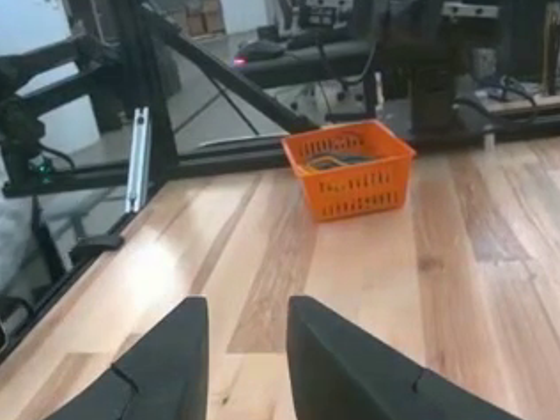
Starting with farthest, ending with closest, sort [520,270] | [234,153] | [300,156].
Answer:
1. [234,153]
2. [300,156]
3. [520,270]

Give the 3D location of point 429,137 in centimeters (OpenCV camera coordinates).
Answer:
(17.4, -8.6, 72.1)

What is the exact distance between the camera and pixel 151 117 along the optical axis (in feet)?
2.574

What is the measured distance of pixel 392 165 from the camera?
0.567 metres

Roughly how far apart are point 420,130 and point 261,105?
204 millimetres

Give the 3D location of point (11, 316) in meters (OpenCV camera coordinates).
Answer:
(-0.233, 0.092, 0.469)

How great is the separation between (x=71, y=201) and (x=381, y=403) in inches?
31.21

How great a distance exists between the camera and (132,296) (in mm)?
506

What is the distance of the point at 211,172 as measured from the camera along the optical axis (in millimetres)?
796

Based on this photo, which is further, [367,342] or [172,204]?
[172,204]

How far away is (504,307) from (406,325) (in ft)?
0.219

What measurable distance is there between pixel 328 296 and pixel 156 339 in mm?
383

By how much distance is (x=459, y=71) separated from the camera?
71.4cm

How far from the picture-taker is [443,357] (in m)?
0.376

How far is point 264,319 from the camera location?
0.441 m

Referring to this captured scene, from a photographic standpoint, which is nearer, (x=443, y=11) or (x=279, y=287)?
(x=279, y=287)

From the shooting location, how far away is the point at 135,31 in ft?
2.433

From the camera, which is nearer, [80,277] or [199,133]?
[80,277]

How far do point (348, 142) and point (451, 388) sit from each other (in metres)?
0.645

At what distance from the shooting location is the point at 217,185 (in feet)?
2.474

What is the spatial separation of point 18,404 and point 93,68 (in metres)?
0.497

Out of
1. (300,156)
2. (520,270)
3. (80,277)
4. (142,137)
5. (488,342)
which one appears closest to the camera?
(488,342)

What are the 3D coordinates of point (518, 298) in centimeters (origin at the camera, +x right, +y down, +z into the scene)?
(16.2, 6.2, 42.3)
